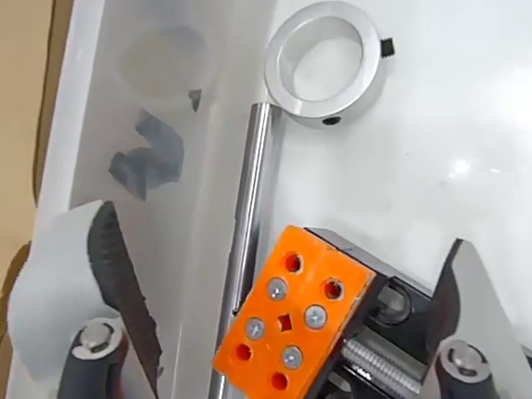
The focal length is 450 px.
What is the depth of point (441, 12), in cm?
17.5
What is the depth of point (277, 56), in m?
0.188
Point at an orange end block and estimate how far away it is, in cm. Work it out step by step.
Location: (274, 366)
Edges: (245, 395), (334, 248)
Size in the image = sqrt((334 - 245)**2 + (395 - 248)**2) = 172 px
Real size ~ 5.9 cm
Distance from the camera = focal length * real size / size in the image = 450 * 5.9 / 172 = 15.4 cm
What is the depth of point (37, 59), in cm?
19.4
